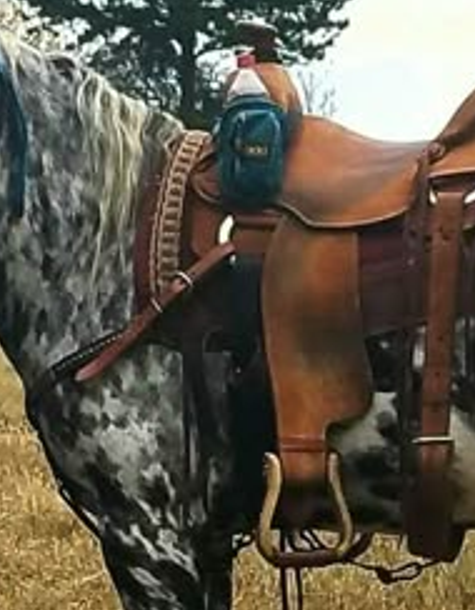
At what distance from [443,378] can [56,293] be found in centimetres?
89

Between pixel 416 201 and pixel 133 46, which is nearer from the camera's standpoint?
pixel 416 201

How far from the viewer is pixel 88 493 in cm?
389

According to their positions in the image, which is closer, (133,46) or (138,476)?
(138,476)

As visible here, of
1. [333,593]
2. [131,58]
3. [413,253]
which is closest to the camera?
[413,253]

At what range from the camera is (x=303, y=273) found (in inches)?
145

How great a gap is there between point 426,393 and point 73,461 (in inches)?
31.2

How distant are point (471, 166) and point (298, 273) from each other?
432 mm

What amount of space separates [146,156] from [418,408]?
86cm

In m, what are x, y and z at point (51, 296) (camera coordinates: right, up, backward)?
(-0.41, 0.02, -3.93)

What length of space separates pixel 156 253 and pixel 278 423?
1.53 ft

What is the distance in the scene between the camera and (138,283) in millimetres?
3857

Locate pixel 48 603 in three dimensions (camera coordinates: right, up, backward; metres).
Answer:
(-0.73, -1.16, -6.92)

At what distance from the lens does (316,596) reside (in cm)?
683

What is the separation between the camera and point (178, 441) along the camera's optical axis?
382 centimetres

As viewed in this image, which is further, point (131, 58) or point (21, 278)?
point (131, 58)

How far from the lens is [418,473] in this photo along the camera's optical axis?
3.70 meters

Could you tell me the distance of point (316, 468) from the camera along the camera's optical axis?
12.1ft

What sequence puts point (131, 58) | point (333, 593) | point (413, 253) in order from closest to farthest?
point (413, 253) < point (333, 593) < point (131, 58)

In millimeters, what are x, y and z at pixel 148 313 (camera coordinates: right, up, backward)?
(-188, -19, -3791)

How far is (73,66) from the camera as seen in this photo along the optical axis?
4033 mm

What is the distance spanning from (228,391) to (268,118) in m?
0.59

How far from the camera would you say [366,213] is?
372 centimetres
